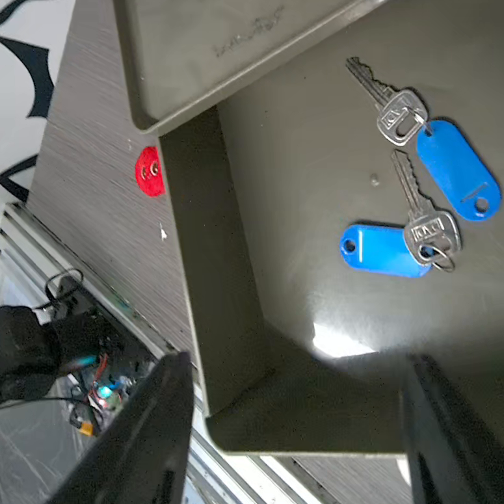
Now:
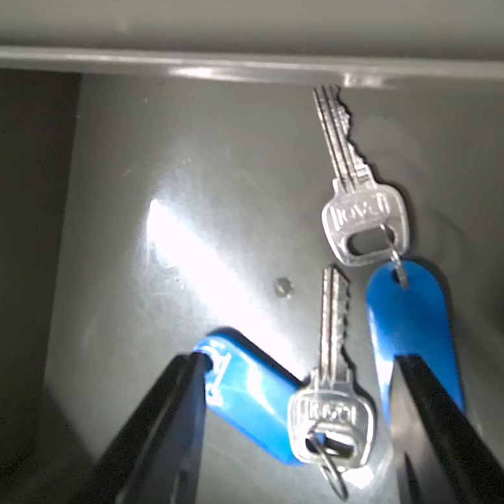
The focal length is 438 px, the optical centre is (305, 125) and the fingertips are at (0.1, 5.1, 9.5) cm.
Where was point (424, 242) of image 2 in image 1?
[434, 107]
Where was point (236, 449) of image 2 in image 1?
[388, 289]
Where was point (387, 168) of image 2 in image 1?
[399, 83]
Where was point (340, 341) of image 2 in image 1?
[416, 188]
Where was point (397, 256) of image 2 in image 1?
[423, 122]
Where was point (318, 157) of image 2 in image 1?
[361, 102]
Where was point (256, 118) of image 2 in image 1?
[320, 98]
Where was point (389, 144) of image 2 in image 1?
[394, 71]
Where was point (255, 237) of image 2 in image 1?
[347, 162]
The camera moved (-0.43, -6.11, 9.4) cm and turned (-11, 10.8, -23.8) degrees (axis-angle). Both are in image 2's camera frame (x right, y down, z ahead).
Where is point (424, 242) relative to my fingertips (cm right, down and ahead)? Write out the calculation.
In image 1: (434, 107)
Lens distortion: small
Without the rotation = (434, 107) rotated by (11, -10.8, 23.8) degrees = (365, 62)
Disparity in y = 62 - 242 = -180 px
Pixels from centre = 62 - 125 = -63 px
Depth = (focal length * move down - pixels from centre * move ahead) / disparity = (438 * (-6.11) - (-63) * 9.4) / (-180) = (-2676.18 - (-592.2)) / (-180) = -2083.98 / (-180) = 11.6 cm
Right of the camera ~ 3.2 cm
Down from the camera ~ 2.9 cm
From the fingertips = (right, down, depth) - fingertips = (3.2, 2.9, 11.6) - (0.1, 5.1, 9.5) = (3.1, -2.2, 2.1) cm
Between the fingers? no
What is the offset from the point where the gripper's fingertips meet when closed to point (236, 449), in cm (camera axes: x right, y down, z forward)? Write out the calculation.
In image 1: (388, 289)
Lens distortion: small
Without the rotation = (388, 289) rotated by (11, -10.8, 23.8) degrees = (252, 202)
Disparity in y = 202 - 449 = -247 px
Pixels from centre = 202 - 125 = 77 px
Depth = (focal length * move down - pixels from centre * move ahead) / disparity = (438 * (-6.11) - 77 * 9.4) / (-247) = (-2676.18 - 723.8) / (-247) = -3399.98 / (-247) = 13.8 cm
Right of the camera ~ -2.1 cm
Down from the camera ~ 9.5 cm
From the fingertips = (right, down, depth) - fingertips = (-2.1, 9.5, 13.8) - (0.1, 5.1, 9.5) = (-2.2, 4.4, 4.3) cm
Between the fingers? no
